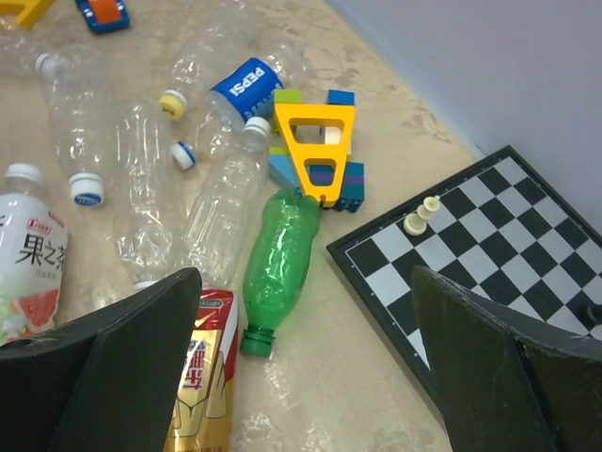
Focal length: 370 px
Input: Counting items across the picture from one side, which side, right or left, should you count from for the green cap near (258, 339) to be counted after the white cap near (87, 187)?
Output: Left.
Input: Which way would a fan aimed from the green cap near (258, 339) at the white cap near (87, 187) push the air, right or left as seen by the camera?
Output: Left.
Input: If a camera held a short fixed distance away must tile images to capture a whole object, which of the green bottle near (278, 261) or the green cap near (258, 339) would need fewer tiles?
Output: The green cap.
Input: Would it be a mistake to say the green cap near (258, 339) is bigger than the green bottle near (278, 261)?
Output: Yes.
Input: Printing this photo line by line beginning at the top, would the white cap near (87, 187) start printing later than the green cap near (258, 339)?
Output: No.
